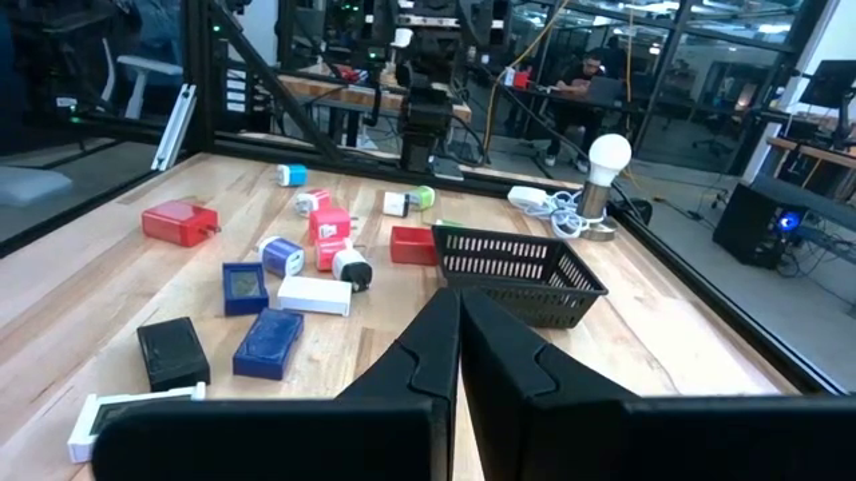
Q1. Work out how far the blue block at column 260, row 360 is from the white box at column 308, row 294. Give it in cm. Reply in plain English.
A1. The straight-line distance between the blue block at column 260, row 360 and the white box at column 308, row 294 is 9 cm.

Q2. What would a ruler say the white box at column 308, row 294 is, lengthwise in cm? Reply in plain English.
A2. In real life, the white box at column 308, row 294 is about 6 cm long.

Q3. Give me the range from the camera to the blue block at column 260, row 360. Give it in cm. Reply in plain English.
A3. The camera sees the blue block at column 260, row 360 at a depth of 30 cm.

